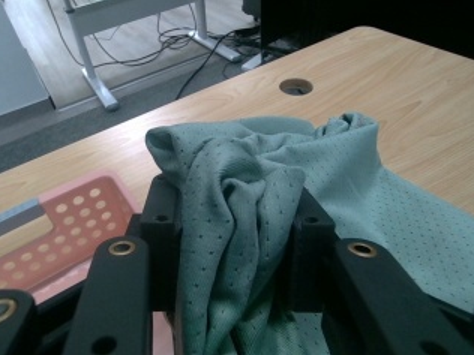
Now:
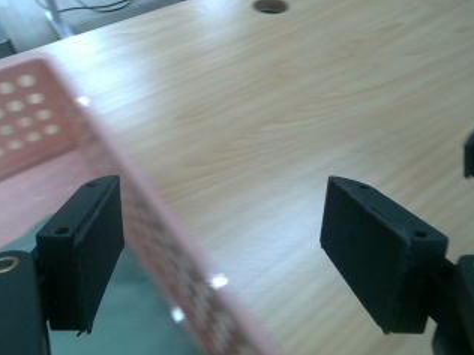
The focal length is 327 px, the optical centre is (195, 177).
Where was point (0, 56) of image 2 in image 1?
[43, 113]
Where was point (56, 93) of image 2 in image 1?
[117, 199]
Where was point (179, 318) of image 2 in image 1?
out of view
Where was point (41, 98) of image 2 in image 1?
[104, 204]
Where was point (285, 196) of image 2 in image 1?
hidden
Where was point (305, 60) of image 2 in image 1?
hidden
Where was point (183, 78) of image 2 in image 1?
hidden
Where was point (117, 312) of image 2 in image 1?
out of view
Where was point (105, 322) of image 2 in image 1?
out of view
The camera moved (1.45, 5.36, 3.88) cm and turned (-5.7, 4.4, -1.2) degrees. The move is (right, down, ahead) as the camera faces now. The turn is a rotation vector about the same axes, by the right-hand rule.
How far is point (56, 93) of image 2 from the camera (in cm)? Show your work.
Same point in image 1: (117, 199)
Lens distortion: small
Corrected for the turn = (117, 199) rotated by (5.7, -4.4, 1.2) degrees = (90, 165)
Shift in y = 165 - 93 = 72 px
Pixels from centre = 165 - 177 = -12 px
Depth = (focal length * move down - pixels from centre * move ahead) / shift = (327 * 5.36 - (-12) * 3.88) / 72 = (1752.72 - (-46.56)) / 72 = 1799.28 / 72 = 25.0 cm
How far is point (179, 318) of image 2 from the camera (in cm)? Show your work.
Same point in image 1: out of view, so can't triangulate
Depth: about 19.5 cm
